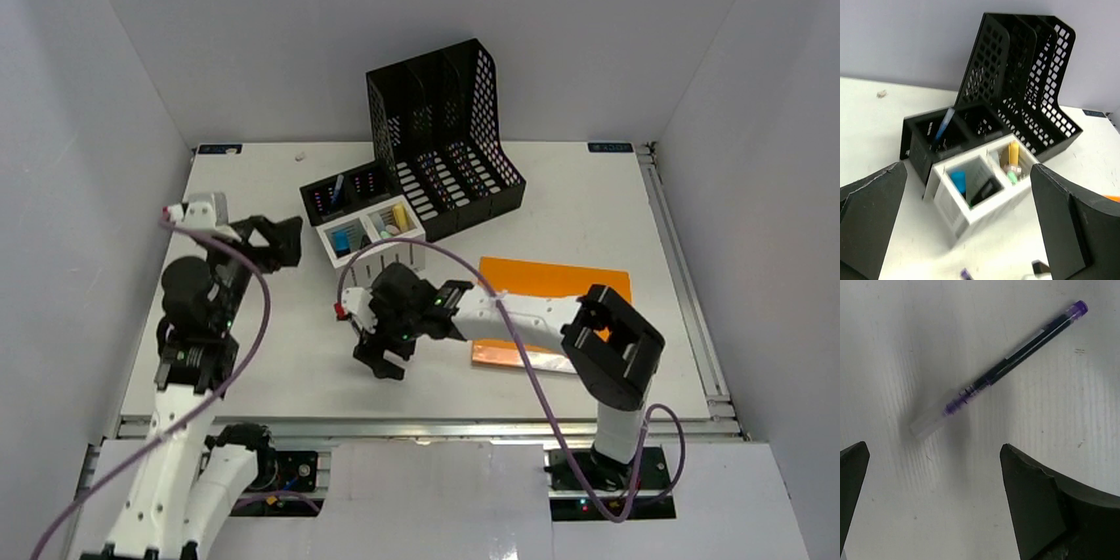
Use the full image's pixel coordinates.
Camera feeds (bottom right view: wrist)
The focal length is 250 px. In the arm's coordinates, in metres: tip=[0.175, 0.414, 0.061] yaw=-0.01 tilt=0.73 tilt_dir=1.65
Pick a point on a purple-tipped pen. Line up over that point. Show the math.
Purple-tipped pen: pixel (999, 370)
Going straight down, the gripper lands at: (940, 433)
Offset right in the image ≈ 0.041 m
Offset up in the image ≈ 0.046 m
Image right, in the arm's axes = (cos(yaw), sin(yaw)) = (cos(-0.01), sin(-0.01)) = (1.000, -0.010)
Image up, in the arm's axes = (-sin(yaw), cos(yaw)) = (0.010, 1.000)
Move = offset right × image right + offset up × image up = 0.041 × (1.000, -0.010) + 0.046 × (0.010, 1.000) = (0.041, 0.046) m
Target = tip + move = (0.175, 0.414) + (0.041, 0.046) = (0.216, 0.460) m
Length of the move = √(0.041² + 0.046²) = 0.062 m
Lined up to begin with (within 0.02 m)? 0.062 ≥ 0.02, so no
